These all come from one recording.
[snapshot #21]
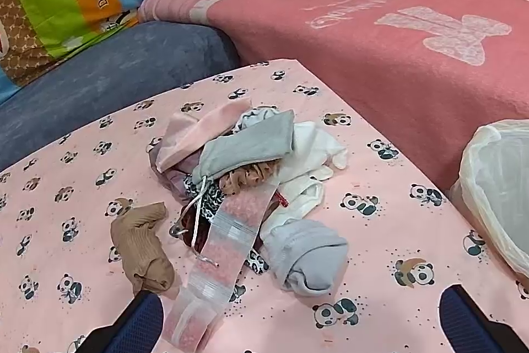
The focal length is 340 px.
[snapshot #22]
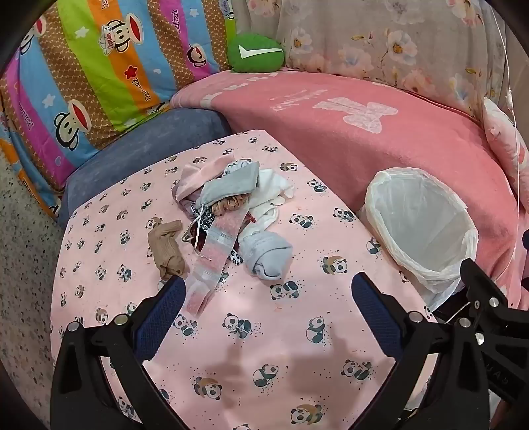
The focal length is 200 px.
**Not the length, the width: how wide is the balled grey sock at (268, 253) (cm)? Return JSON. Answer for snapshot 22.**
{"value_cm": 6.6}

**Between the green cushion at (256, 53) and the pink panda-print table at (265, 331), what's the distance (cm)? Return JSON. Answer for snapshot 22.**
{"value_cm": 133.3}

